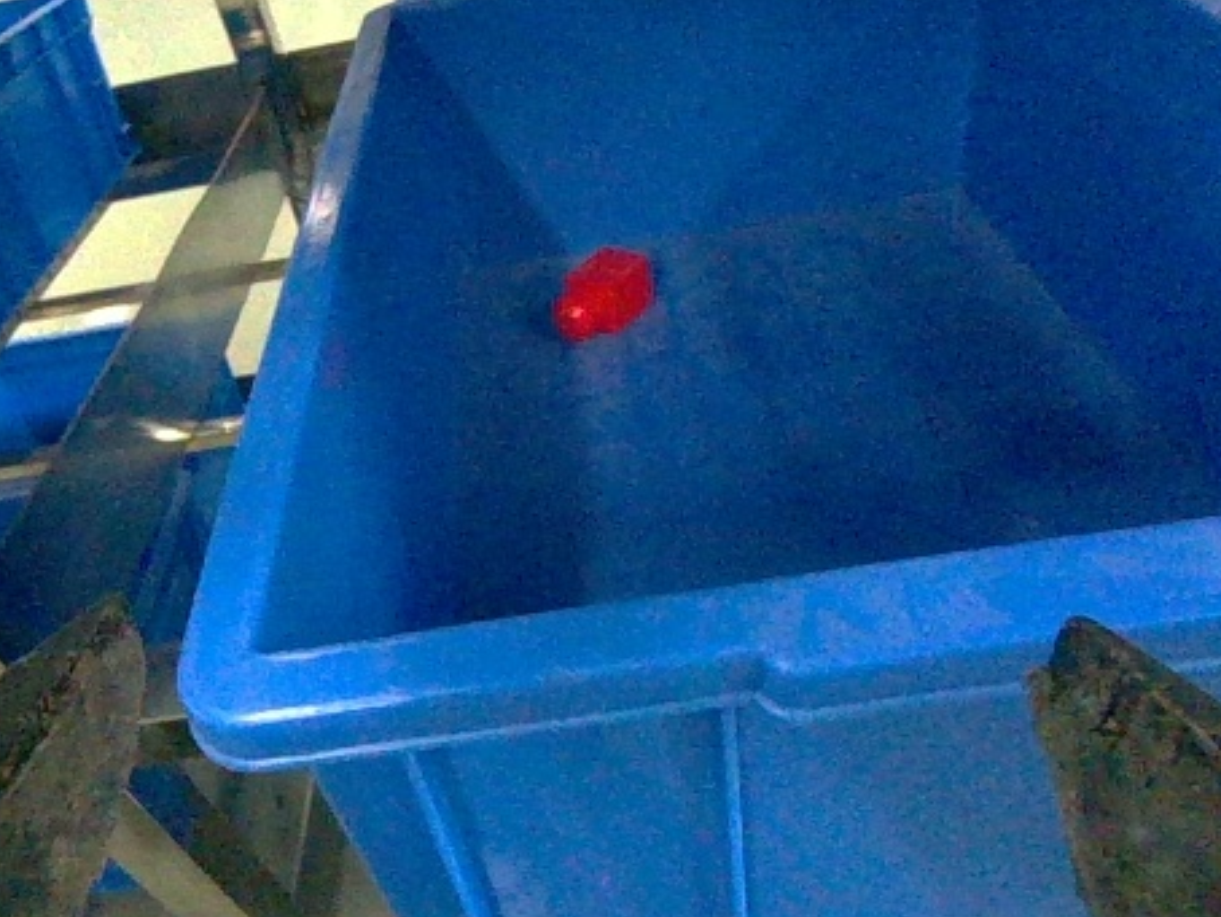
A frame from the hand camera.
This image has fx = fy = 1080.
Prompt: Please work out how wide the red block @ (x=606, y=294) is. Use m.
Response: 0.045 meters

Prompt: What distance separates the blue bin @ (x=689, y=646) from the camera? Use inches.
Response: 7.8 inches

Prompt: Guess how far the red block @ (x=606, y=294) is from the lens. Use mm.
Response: 602 millimeters

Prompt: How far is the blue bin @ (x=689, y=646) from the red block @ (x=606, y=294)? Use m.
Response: 0.417 meters

